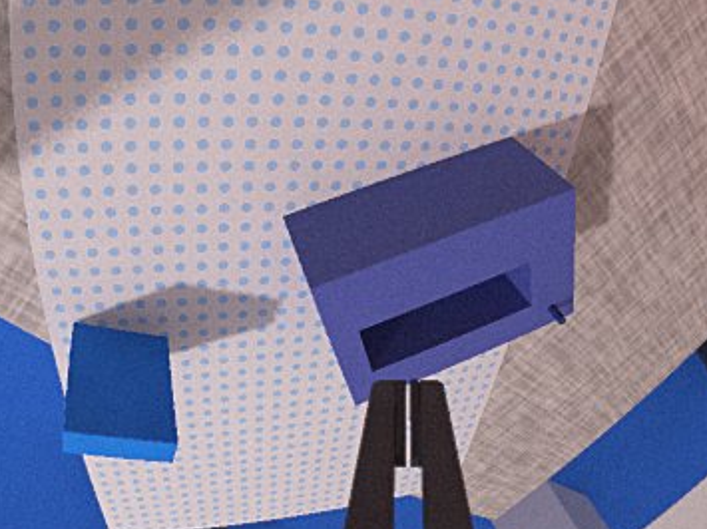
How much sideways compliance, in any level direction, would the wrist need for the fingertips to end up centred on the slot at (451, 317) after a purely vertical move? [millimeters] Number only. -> 148
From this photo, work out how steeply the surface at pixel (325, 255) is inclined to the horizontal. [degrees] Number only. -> 90
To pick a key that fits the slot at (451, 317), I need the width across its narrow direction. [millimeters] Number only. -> 36
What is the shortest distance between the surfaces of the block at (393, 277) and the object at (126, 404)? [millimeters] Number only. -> 99
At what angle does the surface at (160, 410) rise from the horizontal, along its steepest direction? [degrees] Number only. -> 90
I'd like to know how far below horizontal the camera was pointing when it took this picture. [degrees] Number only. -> 51
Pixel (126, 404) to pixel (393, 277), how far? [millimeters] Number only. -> 166
